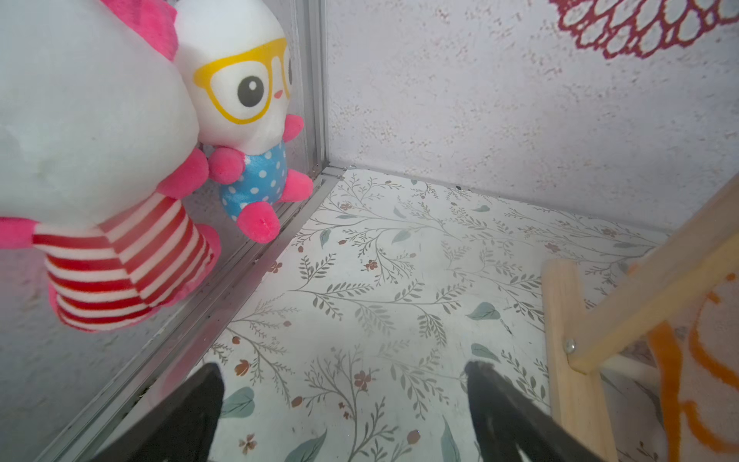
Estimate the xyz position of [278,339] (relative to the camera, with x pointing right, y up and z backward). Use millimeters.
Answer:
(-64, -91, -227)

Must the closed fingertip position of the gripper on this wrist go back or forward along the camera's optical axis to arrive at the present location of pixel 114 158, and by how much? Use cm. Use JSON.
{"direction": "forward", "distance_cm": 2.1}

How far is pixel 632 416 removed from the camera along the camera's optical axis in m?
0.182

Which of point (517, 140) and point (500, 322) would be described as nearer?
point (500, 322)

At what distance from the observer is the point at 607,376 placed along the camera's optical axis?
0.201 metres

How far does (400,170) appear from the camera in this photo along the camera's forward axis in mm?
462

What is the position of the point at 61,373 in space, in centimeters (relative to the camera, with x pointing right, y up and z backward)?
(-23.4, -11.0, -20.7)

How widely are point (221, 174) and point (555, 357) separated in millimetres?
290

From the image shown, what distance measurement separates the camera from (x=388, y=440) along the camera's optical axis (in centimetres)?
17.5

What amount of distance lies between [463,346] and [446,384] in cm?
3.6

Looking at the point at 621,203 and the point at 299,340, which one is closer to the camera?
the point at 299,340

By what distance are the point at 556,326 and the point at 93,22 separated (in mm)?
340

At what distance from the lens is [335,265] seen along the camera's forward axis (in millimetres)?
289

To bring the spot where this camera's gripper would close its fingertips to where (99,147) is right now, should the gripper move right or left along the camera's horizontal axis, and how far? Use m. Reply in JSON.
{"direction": "left", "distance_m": 0.109}

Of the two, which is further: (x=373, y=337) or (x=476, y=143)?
(x=476, y=143)

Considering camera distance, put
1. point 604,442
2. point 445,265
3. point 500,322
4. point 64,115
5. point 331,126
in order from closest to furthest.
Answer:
point 64,115 → point 604,442 → point 500,322 → point 445,265 → point 331,126

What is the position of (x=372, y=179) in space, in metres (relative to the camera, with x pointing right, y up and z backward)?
(0.033, 0.074, -0.415)

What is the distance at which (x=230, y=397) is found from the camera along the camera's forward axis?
7.50 inches

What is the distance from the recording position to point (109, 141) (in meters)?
0.113

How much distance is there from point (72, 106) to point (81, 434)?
0.811 feet

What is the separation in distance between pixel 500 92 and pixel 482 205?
0.141 meters

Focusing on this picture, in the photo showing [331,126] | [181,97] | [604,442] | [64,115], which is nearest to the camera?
[64,115]

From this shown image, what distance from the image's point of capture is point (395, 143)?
1.431ft

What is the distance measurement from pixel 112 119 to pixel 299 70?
328mm

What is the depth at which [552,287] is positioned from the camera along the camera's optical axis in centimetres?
25.2

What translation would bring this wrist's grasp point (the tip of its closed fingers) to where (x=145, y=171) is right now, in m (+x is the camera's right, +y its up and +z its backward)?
(-0.106, 0.078, -0.037)

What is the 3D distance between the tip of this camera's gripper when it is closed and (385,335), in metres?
0.143
